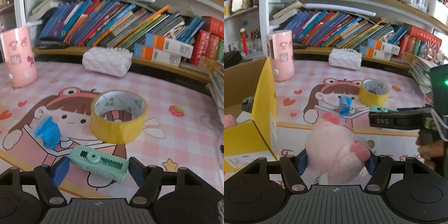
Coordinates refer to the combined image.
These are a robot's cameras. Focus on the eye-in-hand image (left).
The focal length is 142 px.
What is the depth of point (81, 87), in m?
0.322
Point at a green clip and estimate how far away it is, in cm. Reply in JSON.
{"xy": [99, 163], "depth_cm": 13.2}
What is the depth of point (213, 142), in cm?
20.0
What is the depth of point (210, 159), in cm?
17.5
